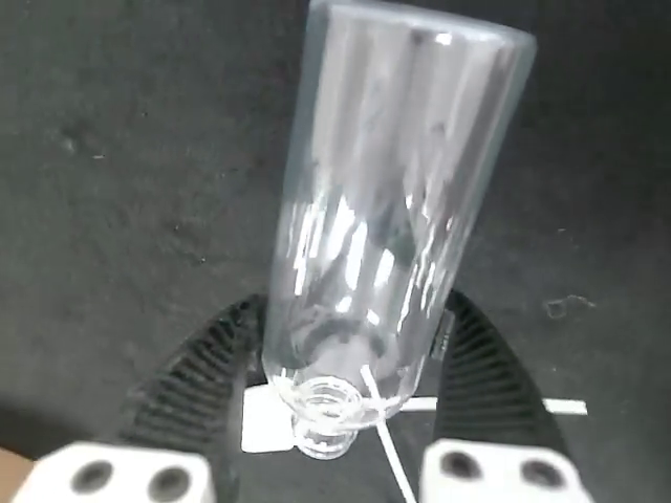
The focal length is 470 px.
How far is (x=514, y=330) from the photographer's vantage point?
0.16 meters

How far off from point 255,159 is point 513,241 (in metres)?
0.09

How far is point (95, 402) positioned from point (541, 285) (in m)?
0.20

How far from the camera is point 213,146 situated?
0.16 m

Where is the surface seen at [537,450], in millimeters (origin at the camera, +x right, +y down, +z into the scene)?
(34, 33, 78)

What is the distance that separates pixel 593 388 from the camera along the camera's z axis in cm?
15.5

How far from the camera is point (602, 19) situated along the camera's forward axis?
0.405 feet

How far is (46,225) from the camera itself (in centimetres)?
19.6

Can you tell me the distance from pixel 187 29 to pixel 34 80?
68 millimetres

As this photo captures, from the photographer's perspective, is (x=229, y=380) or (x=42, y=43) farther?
(x=42, y=43)

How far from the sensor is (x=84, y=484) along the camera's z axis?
73 mm

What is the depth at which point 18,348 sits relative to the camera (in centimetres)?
22.4

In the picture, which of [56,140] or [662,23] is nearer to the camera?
[662,23]

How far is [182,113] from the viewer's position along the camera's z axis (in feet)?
0.54

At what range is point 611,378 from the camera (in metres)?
0.15

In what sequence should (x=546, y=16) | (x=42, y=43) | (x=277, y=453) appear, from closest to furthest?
(x=546, y=16) → (x=42, y=43) → (x=277, y=453)

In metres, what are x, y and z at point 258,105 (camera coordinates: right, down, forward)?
(-0.024, -0.046, 0.156)

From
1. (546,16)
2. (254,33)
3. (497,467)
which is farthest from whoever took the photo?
(254,33)

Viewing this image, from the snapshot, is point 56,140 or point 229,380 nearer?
point 229,380

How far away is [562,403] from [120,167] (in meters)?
0.18

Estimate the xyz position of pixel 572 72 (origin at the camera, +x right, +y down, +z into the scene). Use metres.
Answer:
(0.066, -0.047, 0.129)

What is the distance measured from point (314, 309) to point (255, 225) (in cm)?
6.2

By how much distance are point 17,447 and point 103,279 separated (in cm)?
13.0
